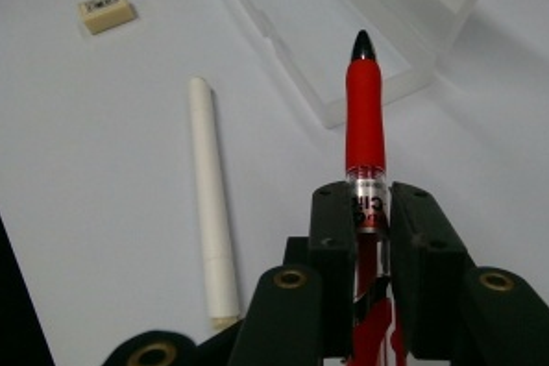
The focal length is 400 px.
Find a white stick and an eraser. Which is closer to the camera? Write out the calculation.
White stick: pixel (213, 217), depth: about 19.0 cm
Eraser: pixel (108, 12), depth: about 28.0 cm
Comparison: 19.0 < 28.0
Closer to the camera: white stick
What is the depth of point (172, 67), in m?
0.26
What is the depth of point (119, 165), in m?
0.22
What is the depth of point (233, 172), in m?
0.21
